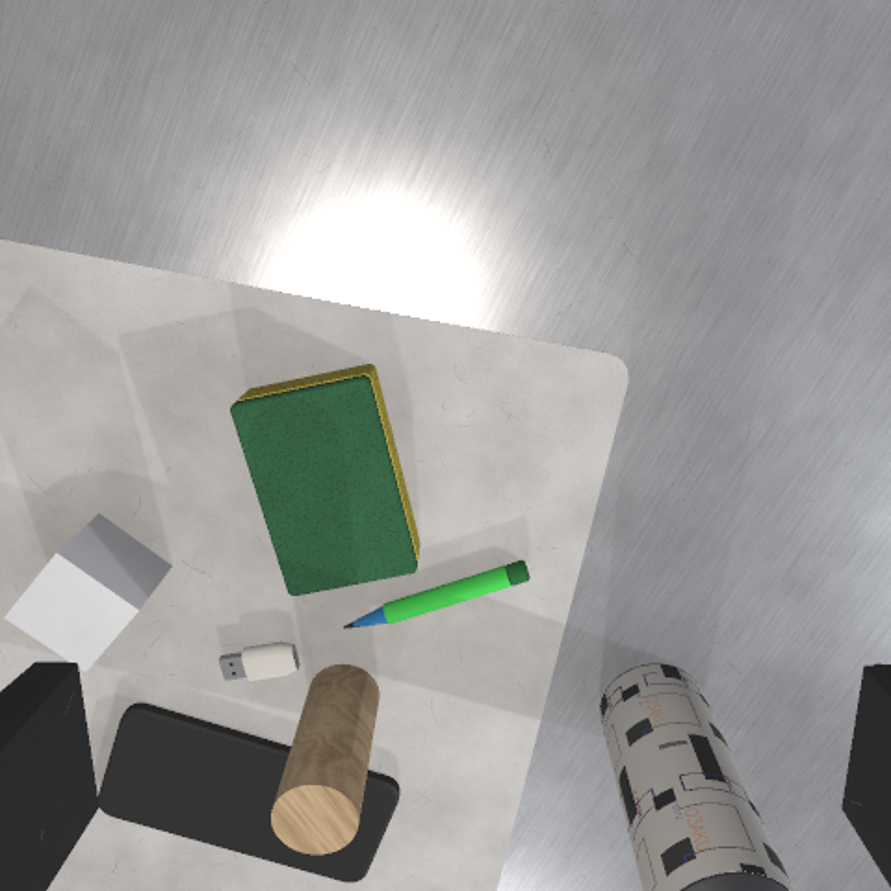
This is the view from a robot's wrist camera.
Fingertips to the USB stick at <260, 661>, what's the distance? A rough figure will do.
roughly 303 mm
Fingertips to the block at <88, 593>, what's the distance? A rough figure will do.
roughly 282 mm
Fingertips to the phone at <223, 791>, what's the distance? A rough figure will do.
roughly 357 mm
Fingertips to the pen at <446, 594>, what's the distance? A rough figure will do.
roughly 268 mm
